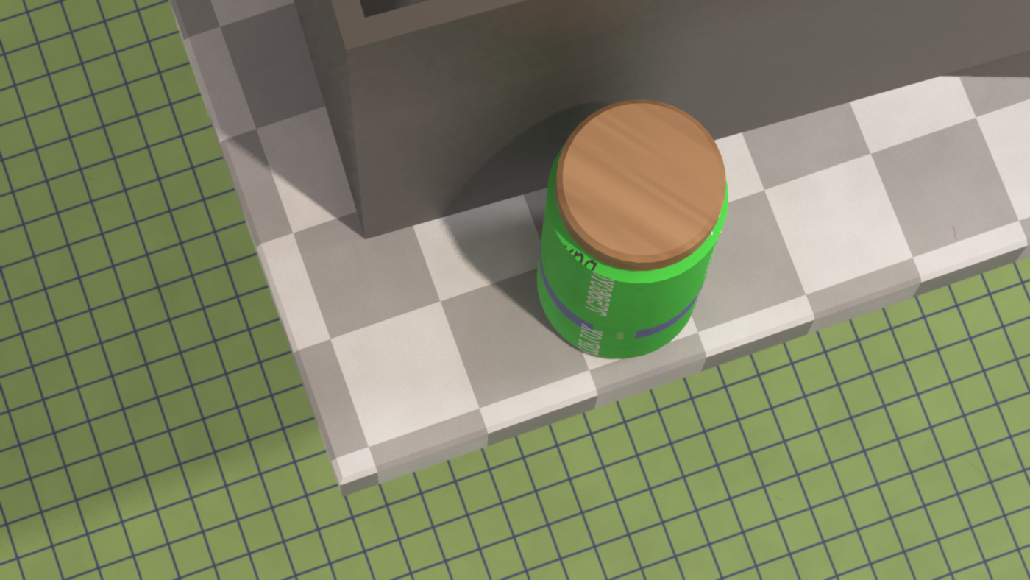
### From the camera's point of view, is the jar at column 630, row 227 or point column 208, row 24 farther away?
It would be point column 208, row 24.

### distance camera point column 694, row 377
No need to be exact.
Its depth is about 206 centimeters.

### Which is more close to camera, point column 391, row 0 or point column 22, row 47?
Point column 391, row 0 is closer.

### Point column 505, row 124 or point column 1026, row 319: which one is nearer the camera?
Point column 505, row 124 is nearer the lens.

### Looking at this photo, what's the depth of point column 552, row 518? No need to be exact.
Approximately 203 centimeters.

